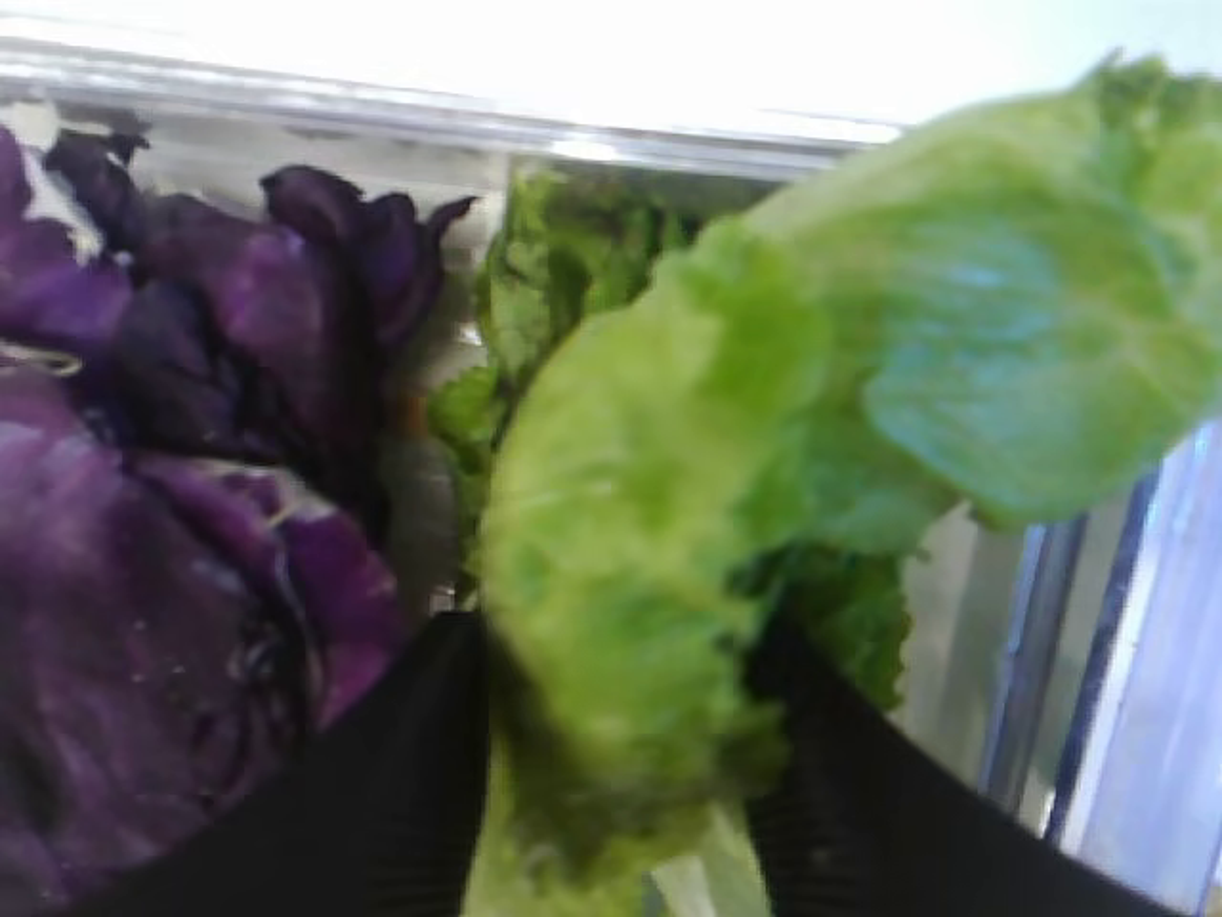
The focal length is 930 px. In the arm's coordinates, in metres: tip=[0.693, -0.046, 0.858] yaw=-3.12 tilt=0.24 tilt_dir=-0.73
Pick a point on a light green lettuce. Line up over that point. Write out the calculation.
Light green lettuce: pixel (650, 612)
Going straight down, the gripper lands at: (614, 687)
Gap right in the image: about 0.008 m
Gap up in the image: about 0.023 m
Image right, in the arm's axes = (cos(yaw), sin(yaw)) = (cos(-3.12), sin(-3.12)) = (-1.000, -0.022)
Image up, in the arm's axes = (-sin(yaw), cos(yaw)) = (0.022, -1.000)
Move = gap right * image right + gap up * image up = 0.008 * (-1.000, -0.022) + 0.023 * (0.022, -1.000) = (-0.007, -0.023) m
Goal = tip + move = (0.693, -0.046) + (-0.007, -0.023) = (0.686, -0.069) m
Distance to move = sqrt((-0.007)^2 + (-0.023)^2) = 0.024 m
Lined up to begin with (within 0.02 m)? 0.024 >= 0.02, so no
